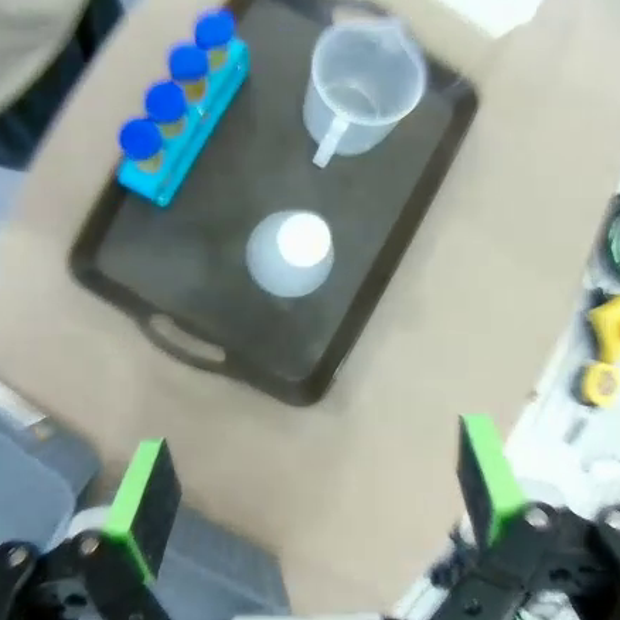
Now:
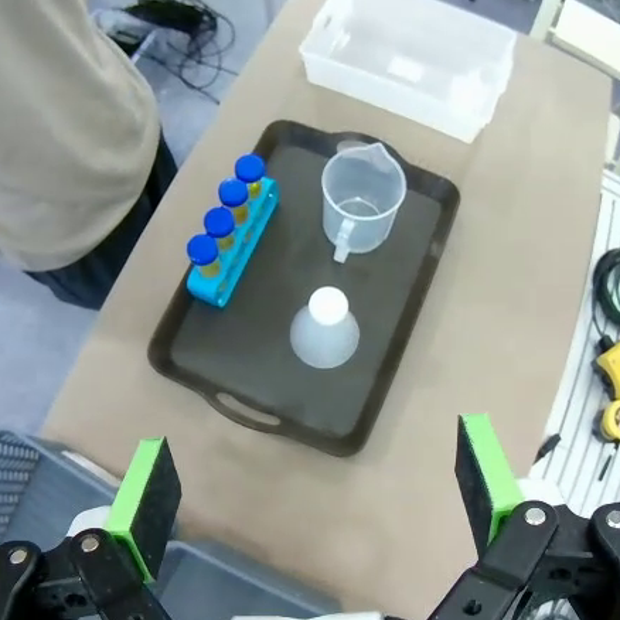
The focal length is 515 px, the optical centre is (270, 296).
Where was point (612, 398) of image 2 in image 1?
[596, 358]
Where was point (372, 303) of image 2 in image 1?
[354, 219]
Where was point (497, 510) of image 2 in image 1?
on the gripper
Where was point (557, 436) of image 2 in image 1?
[534, 392]
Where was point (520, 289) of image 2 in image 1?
[529, 227]
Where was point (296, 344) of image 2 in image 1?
[252, 264]
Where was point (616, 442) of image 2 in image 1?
[591, 406]
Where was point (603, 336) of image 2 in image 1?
[596, 287]
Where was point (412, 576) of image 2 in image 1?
[359, 541]
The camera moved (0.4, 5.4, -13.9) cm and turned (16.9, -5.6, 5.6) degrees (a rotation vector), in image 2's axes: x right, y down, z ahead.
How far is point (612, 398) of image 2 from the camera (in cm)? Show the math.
Same point in image 1: (596, 358)
Lens distortion: too large to triangulate
Depth ≈ 69.8 cm
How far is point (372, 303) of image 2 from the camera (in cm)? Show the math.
Same point in image 1: (354, 219)
Lens distortion: small
Corrected for the turn = (354, 219) rotated by (-16.9, 5.6, -5.6) degrees = (406, 361)
Parallax in y = 361 - 303 = 58 px
Pixels from centre = 361 - 296 = 65 px
Depth = (focal length * move down - pixels from centre * move ahead) / parallax = (515 * 5.4 - 65 * (-13.9)) / 58 = (2781 - (-903.5)) / 58 = 3684.5 / 58 = 63.5 cm
